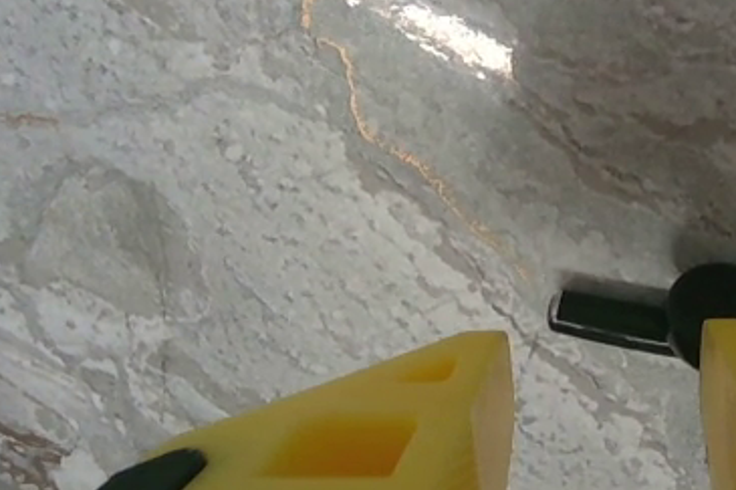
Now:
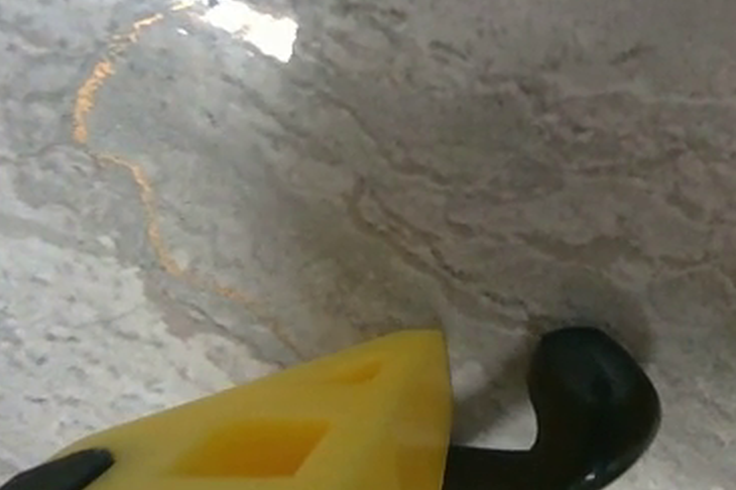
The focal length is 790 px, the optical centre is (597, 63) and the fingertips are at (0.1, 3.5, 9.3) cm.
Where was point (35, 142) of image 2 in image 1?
[275, 27]
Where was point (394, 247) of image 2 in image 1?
[532, 122]
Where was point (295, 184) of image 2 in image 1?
[456, 65]
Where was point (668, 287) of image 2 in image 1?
out of view
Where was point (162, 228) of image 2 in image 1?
[359, 100]
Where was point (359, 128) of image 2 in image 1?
[505, 17]
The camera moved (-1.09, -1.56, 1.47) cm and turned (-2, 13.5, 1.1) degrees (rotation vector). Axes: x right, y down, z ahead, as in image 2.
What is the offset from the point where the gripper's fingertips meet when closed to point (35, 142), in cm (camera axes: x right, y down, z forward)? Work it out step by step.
Same point in image 1: (275, 27)
Lens distortion: small
Corrected for the turn = (275, 27) rotated by (2, -13.5, -1.1) degrees = (28, 1)
Parallax in y = 1 - 142 = -141 px
Pixels from centre = 1 - 63 = -62 px
Depth = (focal length × move down - pixels from centre × move ahead) / parallax = (790 × (-1.56) - (-62) × 1.47) / (-141) = (-1232.4 - (-91.14)) / (-141) = -1141.26 / (-141) = 8.1 cm
Right of the camera = (x - centre x) × depth / focal length = (35 - 597) × 8.1 / 790 = -5.8 cm
Down from the camera = (y - centre y) × depth / focal length = (142 - 63) × 8.1 / 790 = 0.8 cm
From the fingertips = (right, down, depth) - fingertips = (-5.8, 0.8, 8.1) - (0.1, 3.5, 9.3) = (-5.9, -2.7, -1.2) cm
Would closing now pinch that exact spot? no
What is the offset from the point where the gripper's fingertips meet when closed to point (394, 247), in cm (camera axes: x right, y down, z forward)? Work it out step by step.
Same point in image 1: (532, 122)
Lens distortion: small
Corrected for the turn = (532, 122) rotated by (2, -13.5, -1.1) degrees = (339, 100)
Parallax in y = 100 - 247 = -147 px
Pixels from centre = 100 - 63 = 37 px
Depth = (focal length × move down - pixels from centre × move ahead) / parallax = (790 × (-1.56) - 37 × 1.47) / (-147) = (-1232.4 - 54.39) / (-147) = -1286.79 / (-147) = 8.8 cm
Right of the camera = (x - centre x) × depth / focal length = (394 - 597) × 8.8 / 790 = -2.3 cm
Down from the camera = (y - centre y) × depth / focal length = (247 - 63) × 8.8 / 790 = 2.0 cm
From the fingertips = (right, down, depth) - fingertips = (-2.3, 2.0, 8.8) - (0.1, 3.5, 9.3) = (-2.4, -1.5, -0.5) cm
Would closing now pinch that exact spot? maybe
